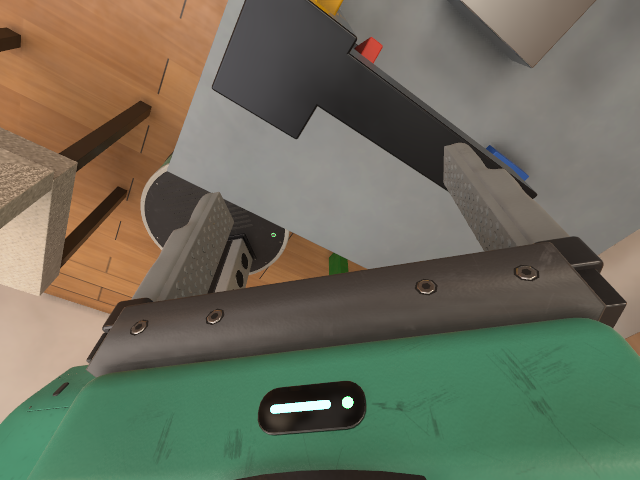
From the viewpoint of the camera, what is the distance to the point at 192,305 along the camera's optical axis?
8.3 centimetres

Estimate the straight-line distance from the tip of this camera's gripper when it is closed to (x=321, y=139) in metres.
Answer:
0.429

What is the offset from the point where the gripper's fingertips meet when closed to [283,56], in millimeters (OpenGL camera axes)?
(-29, 94, -49)

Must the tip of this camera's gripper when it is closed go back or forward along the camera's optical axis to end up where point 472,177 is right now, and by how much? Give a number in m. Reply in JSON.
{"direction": "back", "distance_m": 0.039}

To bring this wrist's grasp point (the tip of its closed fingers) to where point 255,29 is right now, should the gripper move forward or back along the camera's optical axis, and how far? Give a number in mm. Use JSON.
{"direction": "forward", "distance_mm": 40}

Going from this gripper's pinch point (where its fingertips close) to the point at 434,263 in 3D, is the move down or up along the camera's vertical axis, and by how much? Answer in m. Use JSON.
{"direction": "down", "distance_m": 0.032}

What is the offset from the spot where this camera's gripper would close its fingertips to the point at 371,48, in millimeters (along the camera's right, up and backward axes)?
(46, 162, -153)

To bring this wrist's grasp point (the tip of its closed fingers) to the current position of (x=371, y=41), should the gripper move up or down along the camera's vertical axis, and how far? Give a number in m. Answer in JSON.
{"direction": "up", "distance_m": 0.167}

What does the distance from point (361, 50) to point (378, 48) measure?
17mm

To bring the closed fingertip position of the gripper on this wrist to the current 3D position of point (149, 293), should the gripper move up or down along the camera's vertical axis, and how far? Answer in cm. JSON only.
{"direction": "down", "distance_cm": 4.5}

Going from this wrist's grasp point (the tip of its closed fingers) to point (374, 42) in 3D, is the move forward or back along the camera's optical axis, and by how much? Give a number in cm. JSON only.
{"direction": "forward", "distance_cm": 15.2}

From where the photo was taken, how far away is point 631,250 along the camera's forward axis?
81.5 centimetres

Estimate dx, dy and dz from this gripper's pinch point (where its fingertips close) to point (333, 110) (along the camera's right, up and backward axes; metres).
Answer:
(0.005, 0.067, -0.070)

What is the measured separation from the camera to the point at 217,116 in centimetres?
54.0

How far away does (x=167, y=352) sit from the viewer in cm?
7.3

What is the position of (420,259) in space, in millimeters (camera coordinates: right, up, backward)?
(232, -45, -740)

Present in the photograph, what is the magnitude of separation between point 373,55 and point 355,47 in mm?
53

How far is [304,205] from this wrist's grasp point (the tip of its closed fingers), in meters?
0.491

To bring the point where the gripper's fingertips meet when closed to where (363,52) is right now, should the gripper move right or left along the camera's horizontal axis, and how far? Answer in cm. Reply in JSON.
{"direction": "right", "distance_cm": 3.8}

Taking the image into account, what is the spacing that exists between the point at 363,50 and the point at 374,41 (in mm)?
13
